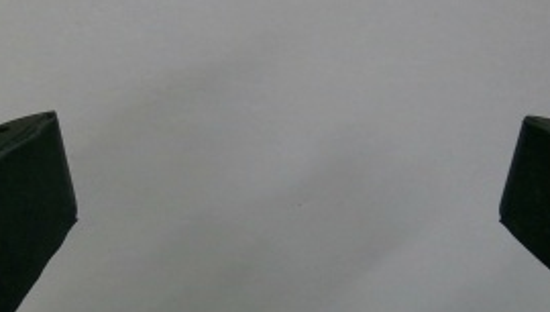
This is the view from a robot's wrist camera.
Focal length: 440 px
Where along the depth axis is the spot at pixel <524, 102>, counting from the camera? About 20 cm.
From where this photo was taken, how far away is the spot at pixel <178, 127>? About 18 cm.
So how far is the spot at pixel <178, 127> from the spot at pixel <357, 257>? About 9 cm.
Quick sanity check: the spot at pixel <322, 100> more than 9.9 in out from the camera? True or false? False.
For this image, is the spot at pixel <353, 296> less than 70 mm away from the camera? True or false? False.
